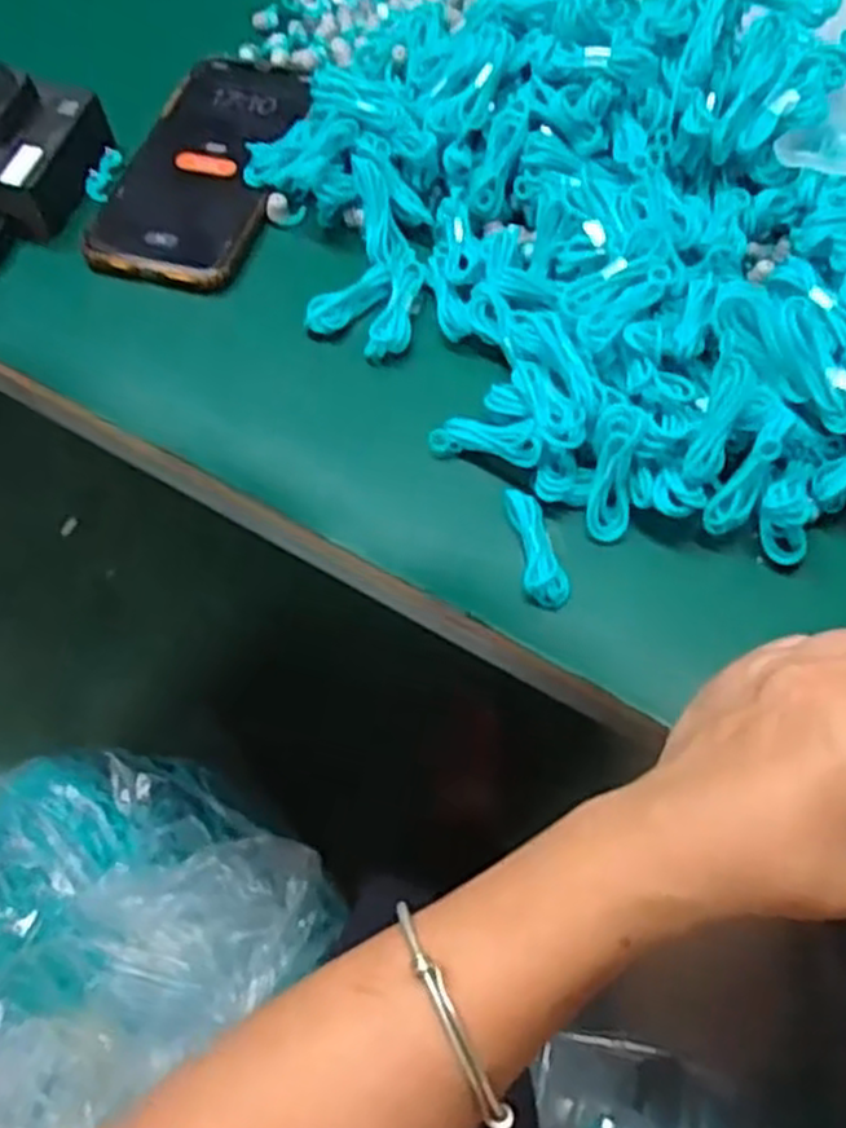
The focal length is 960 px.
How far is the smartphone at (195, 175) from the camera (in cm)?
49.9
